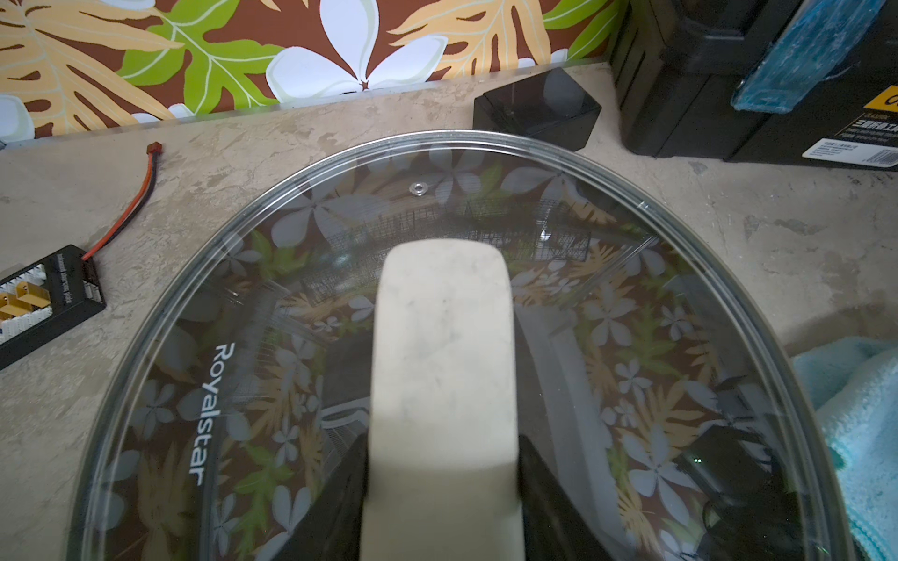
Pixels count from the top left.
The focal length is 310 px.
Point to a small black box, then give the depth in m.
(534, 109), 0.295 m
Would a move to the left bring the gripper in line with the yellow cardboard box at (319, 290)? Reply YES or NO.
Not visible.
